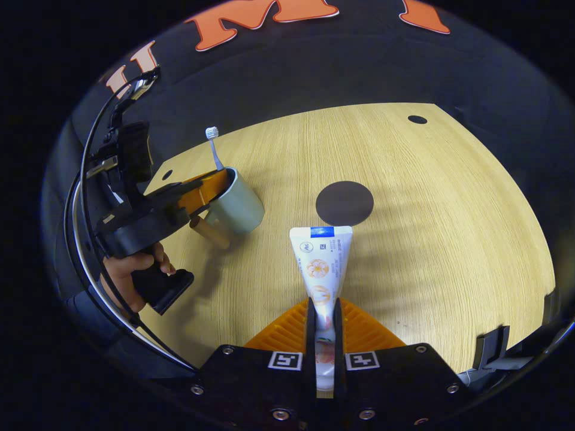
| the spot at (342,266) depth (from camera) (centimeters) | 11 |
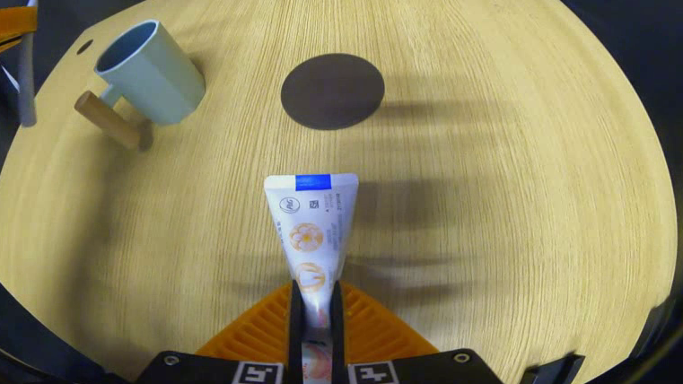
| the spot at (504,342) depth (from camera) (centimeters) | 14 |
